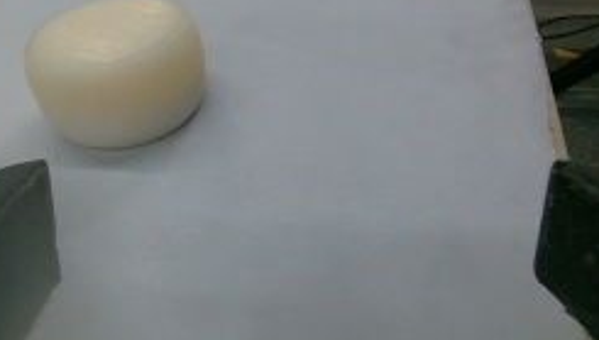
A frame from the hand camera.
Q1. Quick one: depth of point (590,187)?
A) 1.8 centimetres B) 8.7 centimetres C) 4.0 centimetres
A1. B) 8.7 centimetres

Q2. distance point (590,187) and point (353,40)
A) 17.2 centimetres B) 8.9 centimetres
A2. A) 17.2 centimetres

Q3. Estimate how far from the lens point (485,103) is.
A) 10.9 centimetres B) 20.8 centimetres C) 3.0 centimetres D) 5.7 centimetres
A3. B) 20.8 centimetres

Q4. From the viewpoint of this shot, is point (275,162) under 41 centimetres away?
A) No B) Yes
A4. B) Yes

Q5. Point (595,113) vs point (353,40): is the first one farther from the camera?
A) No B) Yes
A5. B) Yes

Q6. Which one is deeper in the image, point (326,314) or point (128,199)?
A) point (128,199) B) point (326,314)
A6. A) point (128,199)

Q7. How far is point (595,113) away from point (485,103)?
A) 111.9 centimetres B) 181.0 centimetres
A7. A) 111.9 centimetres

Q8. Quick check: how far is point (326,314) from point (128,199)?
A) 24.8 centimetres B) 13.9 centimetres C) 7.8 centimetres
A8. C) 7.8 centimetres

